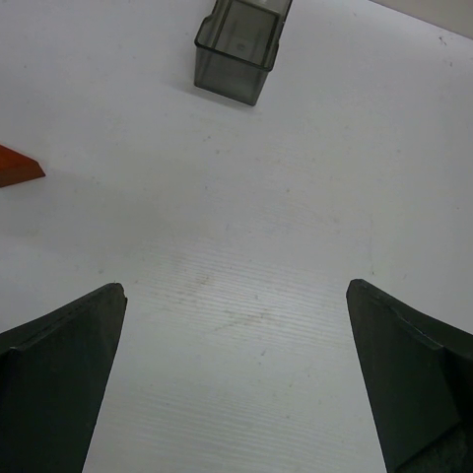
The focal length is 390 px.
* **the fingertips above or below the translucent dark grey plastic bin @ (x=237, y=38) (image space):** below
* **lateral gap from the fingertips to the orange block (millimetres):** left 202
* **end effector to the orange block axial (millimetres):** 180
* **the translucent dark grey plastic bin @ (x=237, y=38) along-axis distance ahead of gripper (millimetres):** 381
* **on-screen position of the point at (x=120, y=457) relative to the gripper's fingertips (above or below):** below
